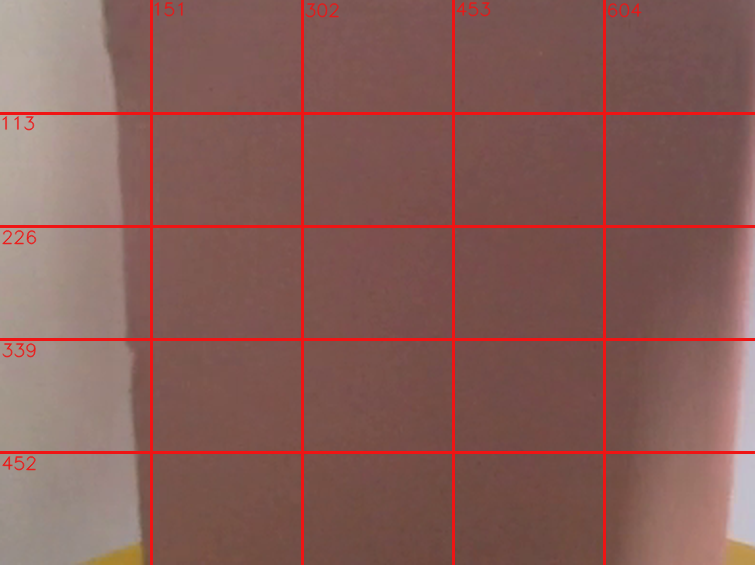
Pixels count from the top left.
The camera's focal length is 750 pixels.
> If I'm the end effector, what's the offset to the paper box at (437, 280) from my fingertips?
0.0 in left, 2.0 in up and 0.9 in back in the gripper frame.
